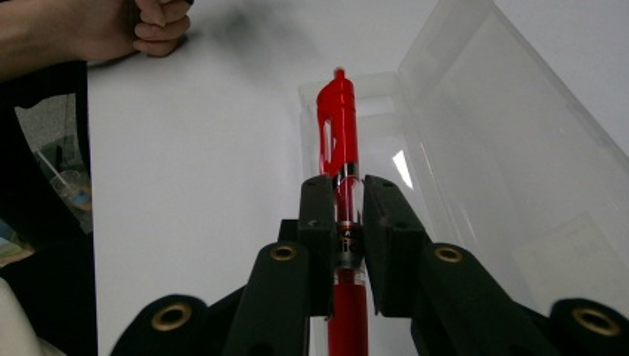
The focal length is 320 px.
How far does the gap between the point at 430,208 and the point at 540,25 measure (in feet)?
0.70

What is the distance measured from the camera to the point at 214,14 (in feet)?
1.16

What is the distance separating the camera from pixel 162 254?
189mm

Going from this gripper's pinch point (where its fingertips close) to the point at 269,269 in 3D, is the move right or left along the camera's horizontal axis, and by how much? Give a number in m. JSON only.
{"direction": "left", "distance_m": 0.018}

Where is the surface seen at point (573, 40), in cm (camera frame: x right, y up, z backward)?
(20.9, 11.1, -25.7)

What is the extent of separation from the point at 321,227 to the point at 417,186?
13.5 cm

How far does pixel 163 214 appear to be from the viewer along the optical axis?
206mm

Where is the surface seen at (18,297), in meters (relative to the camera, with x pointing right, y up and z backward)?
(-0.245, -0.098, -0.266)

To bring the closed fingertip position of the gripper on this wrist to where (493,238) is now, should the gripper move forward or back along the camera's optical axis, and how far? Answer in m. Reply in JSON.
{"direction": "forward", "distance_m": 0.044}

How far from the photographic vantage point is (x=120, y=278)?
0.601 feet

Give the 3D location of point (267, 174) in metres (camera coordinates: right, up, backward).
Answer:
(-0.030, 0.003, -0.215)

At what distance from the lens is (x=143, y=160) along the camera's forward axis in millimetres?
236

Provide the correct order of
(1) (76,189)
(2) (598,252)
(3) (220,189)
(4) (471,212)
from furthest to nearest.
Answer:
(1) (76,189)
(3) (220,189)
(4) (471,212)
(2) (598,252)

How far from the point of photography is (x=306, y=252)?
0.07 metres

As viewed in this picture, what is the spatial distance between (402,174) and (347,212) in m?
0.11

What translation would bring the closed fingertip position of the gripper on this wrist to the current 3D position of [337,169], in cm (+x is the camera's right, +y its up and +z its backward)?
(0.0, 1.1, -0.2)

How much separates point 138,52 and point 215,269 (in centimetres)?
26.2

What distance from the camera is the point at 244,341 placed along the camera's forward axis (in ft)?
0.16

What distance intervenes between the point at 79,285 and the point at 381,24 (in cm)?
36.2

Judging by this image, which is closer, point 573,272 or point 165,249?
point 573,272

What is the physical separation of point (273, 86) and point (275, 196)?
10.9 cm

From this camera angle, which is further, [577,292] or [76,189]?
[76,189]

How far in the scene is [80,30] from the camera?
0.28m

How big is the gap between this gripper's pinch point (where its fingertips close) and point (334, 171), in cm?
1.2

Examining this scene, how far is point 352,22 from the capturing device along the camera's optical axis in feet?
1.02

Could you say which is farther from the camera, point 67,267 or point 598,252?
point 67,267

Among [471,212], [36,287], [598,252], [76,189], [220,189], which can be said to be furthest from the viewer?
[76,189]
